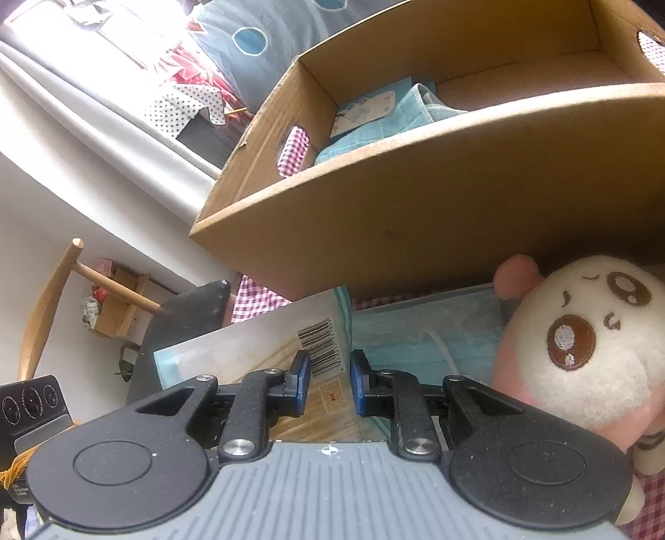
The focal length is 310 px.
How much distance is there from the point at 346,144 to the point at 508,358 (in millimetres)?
250

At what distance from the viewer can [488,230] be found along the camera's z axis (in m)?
0.12

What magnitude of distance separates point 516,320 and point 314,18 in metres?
1.77

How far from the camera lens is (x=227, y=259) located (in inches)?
8.45

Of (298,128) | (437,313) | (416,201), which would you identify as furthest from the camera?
(298,128)

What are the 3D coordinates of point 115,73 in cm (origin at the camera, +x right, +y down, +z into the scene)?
(-144.5, -141.4, 132.4)

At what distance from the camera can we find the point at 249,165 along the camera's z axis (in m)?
0.24

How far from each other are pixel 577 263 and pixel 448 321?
82 millimetres

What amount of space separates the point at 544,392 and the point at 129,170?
3.829 feet

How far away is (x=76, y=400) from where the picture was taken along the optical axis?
1.06m

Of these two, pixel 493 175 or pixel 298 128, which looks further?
pixel 298 128

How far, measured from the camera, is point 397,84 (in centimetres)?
29.9

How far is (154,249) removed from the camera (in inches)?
40.02

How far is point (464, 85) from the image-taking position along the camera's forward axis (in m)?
0.26

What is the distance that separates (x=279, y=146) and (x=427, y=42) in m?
0.20

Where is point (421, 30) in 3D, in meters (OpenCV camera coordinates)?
(0.096, -0.270, 0.235)

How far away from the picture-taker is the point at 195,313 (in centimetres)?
51.4

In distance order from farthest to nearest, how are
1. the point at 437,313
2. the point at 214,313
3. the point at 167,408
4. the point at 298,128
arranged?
1. the point at 214,313
2. the point at 298,128
3. the point at 437,313
4. the point at 167,408

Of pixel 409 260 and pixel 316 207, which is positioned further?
pixel 409 260

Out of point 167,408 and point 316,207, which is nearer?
point 167,408

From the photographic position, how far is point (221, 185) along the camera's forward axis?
0.22m

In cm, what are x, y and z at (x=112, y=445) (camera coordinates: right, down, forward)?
(-4.7, 3.5, 4.7)

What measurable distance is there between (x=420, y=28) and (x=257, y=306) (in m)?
0.35
